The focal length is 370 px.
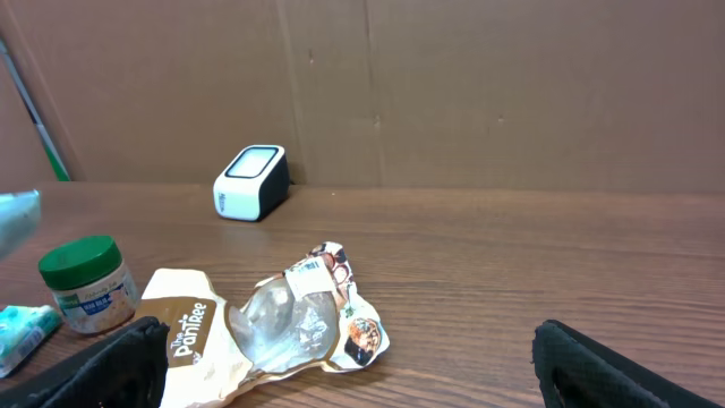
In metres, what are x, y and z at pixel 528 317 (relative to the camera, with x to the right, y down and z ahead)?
(0.157, 0.107, 0.339)

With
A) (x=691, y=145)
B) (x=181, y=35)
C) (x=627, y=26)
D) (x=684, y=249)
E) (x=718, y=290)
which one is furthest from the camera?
(x=181, y=35)

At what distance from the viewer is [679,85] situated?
0.468 meters

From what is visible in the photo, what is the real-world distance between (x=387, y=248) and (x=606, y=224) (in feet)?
0.924

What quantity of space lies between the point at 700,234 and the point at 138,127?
38.19 inches

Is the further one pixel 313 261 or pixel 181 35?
pixel 181 35

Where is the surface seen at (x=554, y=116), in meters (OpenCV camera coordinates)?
(0.281, -0.125, 0.527)

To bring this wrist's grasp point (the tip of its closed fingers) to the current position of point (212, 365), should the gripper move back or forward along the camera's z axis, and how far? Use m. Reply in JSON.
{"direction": "forward", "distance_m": 0.185}

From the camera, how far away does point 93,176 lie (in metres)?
0.917

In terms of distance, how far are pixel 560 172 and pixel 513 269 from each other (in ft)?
0.774

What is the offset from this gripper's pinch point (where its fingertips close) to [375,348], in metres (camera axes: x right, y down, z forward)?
(0.013, 0.082, 0.200)

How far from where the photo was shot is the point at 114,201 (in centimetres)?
73.4

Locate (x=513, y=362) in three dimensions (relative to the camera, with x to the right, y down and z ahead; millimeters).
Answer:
(126, 130, 298)

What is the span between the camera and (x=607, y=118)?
508mm

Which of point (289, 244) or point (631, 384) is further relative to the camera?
point (289, 244)

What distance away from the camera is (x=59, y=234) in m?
0.614

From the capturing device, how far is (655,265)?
0.387m

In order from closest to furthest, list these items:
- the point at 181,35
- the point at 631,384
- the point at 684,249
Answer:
the point at 631,384
the point at 684,249
the point at 181,35

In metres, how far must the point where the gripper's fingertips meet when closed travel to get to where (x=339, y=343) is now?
0.220

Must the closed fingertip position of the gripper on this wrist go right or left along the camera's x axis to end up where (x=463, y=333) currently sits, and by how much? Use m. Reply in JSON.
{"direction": "right", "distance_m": 0.095}

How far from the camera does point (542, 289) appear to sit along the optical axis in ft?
1.221

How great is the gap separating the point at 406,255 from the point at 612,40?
38.4cm

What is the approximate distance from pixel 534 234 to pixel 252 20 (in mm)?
539

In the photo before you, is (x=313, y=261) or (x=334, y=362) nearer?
(x=334, y=362)

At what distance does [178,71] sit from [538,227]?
0.674 metres

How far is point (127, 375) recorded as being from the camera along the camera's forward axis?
0.079 m

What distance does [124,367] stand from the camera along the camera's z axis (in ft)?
0.255
